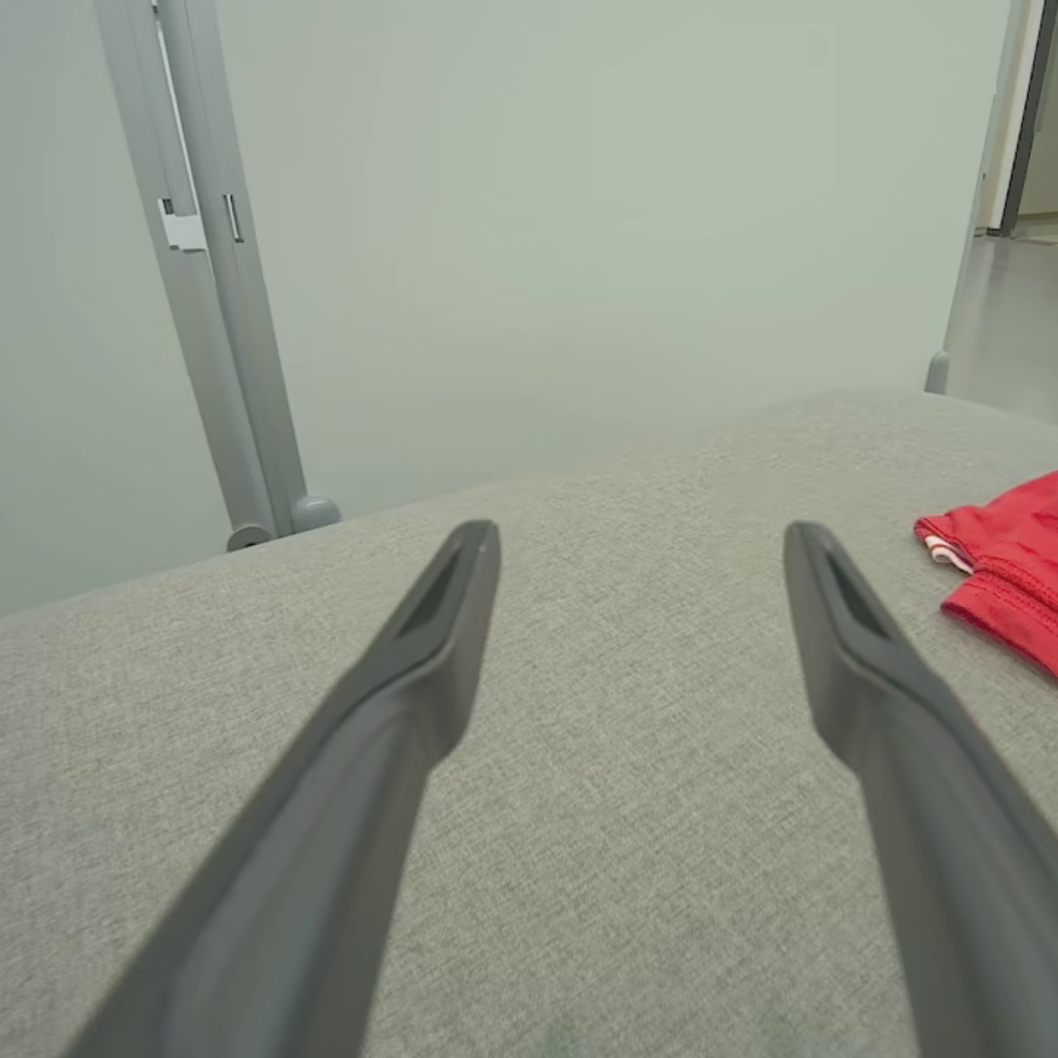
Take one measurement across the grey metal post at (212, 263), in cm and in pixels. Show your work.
True span ≈ 7.3 cm
Endpoints: (160, 276), (258, 252)
Span in the image = sqrt((258 - 160)^2 + (276 - 252)^2) = 101 px
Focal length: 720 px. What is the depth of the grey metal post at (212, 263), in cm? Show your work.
Depth = focal length * true span / span in the image = 720 * 7.3 / 101 = 52.0 cm
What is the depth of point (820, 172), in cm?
86.7
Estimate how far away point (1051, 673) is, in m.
0.257
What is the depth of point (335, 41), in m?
0.542
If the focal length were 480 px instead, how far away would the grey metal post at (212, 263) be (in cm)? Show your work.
Depth = focal length * true span / span in the image = 480 * 7.3 / 101 = 34.7 cm
